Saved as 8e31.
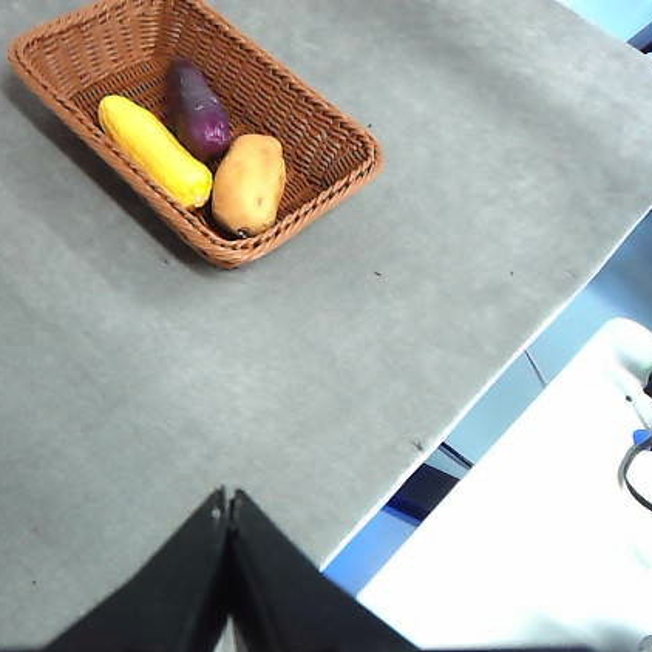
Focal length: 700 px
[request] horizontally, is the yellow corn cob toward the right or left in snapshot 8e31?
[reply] left
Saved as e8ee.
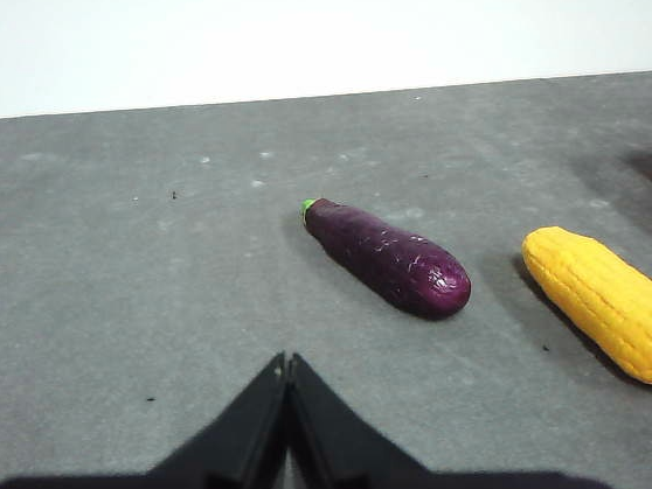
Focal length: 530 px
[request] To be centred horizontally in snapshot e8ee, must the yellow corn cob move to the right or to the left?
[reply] left
